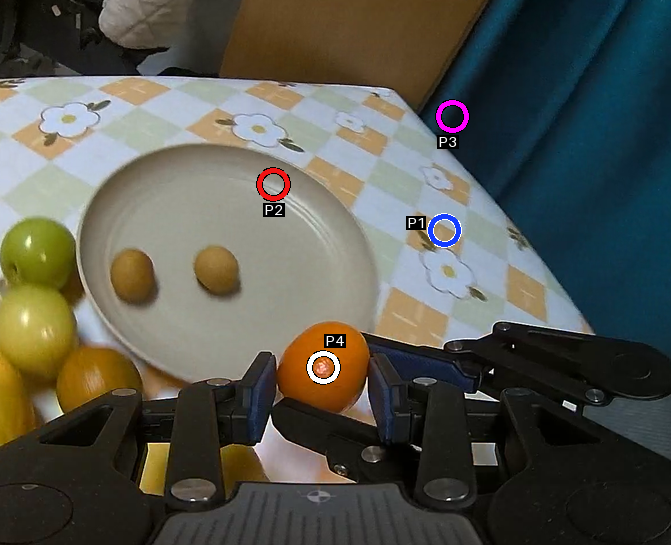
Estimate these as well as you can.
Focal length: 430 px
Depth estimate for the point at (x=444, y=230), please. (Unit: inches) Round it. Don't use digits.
Sixteen inches.
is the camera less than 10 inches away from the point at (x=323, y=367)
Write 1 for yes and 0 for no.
1
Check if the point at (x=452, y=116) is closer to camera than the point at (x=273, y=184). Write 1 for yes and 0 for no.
0
